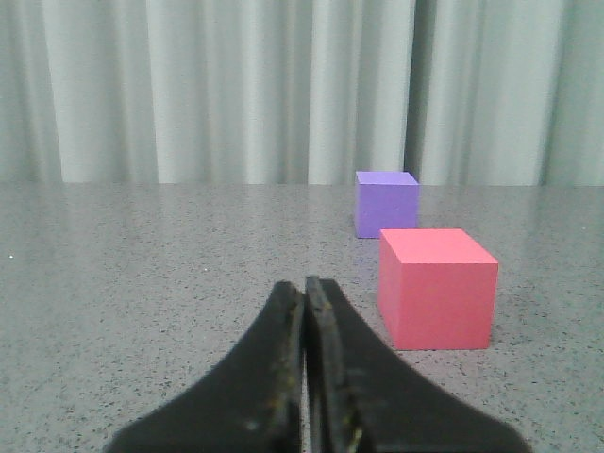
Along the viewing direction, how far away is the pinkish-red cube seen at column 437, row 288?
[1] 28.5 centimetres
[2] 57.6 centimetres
1
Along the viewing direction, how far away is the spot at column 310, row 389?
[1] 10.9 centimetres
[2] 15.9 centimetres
1
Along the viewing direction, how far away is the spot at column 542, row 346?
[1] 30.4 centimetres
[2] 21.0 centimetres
1
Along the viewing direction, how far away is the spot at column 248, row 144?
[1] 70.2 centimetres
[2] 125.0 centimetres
1
